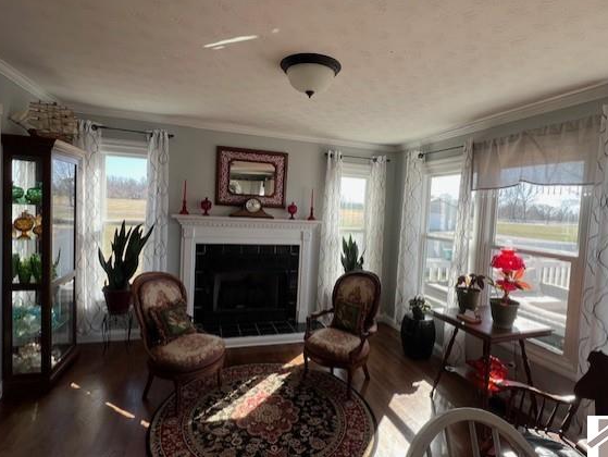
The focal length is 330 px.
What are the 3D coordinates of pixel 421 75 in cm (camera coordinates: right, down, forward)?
(78, -102, 214)

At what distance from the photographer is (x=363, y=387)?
295cm

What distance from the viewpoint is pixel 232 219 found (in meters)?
3.88

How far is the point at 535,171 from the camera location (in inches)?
101

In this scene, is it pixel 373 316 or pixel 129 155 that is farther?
pixel 129 155

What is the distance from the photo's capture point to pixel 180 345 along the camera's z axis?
8.79 ft

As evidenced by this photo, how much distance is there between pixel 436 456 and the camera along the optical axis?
214 cm

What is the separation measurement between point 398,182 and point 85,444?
159 inches

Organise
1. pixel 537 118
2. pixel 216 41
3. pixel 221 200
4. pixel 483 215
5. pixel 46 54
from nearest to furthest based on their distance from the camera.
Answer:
pixel 216 41 < pixel 46 54 < pixel 537 118 < pixel 483 215 < pixel 221 200

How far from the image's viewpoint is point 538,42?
1.63 meters

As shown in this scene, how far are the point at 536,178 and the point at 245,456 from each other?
9.45 feet

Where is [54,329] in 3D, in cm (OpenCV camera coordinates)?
(-211, 85, 296)

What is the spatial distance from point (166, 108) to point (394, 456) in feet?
11.4

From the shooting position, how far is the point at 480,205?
3150mm

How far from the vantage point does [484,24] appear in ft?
4.91

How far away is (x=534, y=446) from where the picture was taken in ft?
5.28

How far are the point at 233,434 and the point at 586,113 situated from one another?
3.33 metres

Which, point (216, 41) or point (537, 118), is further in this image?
point (537, 118)

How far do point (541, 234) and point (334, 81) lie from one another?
2067mm

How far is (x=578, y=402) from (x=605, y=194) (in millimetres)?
1280

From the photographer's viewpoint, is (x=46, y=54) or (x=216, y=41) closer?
(x=216, y=41)

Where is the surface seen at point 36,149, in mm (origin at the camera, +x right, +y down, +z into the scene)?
(-1998, -596, 2560)

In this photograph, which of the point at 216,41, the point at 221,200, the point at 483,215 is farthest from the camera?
the point at 221,200
